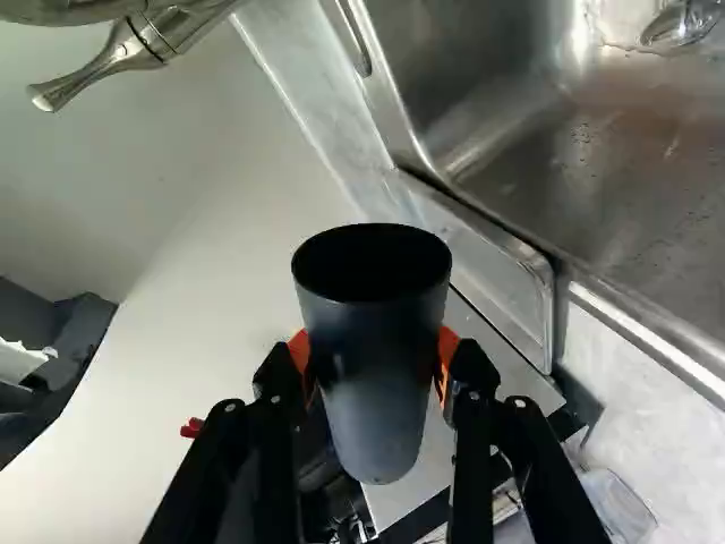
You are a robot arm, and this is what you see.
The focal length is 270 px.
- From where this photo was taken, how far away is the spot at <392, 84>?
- 290 millimeters.
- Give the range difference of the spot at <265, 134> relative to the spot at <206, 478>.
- 307 millimeters.
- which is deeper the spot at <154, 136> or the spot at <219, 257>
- The spot at <219, 257>.
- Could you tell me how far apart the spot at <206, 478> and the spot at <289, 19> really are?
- 446 millimeters.
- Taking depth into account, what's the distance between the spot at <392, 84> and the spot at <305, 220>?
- 272 millimeters.
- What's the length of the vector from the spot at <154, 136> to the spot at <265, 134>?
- 141 millimeters.
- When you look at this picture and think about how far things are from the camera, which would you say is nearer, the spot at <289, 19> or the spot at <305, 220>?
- The spot at <289, 19>.
